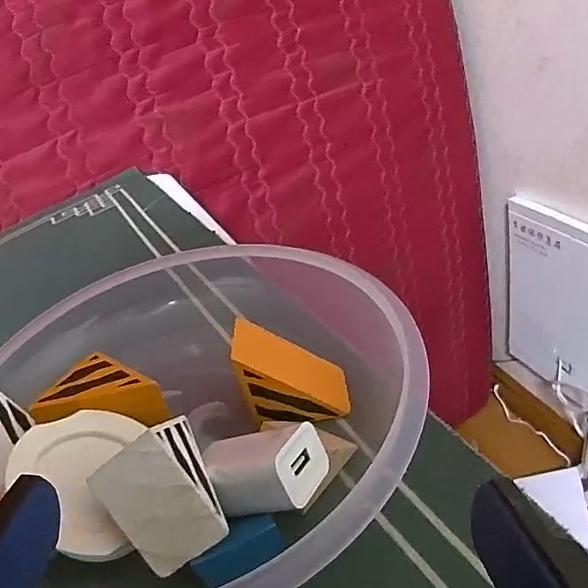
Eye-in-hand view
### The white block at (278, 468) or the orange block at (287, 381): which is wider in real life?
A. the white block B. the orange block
B.

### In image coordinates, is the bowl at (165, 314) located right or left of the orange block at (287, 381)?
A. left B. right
A.

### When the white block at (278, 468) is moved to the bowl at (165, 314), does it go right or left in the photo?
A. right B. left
B.

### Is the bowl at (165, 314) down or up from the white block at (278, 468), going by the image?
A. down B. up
B.

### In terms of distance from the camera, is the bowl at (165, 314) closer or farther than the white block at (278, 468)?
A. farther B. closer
A.

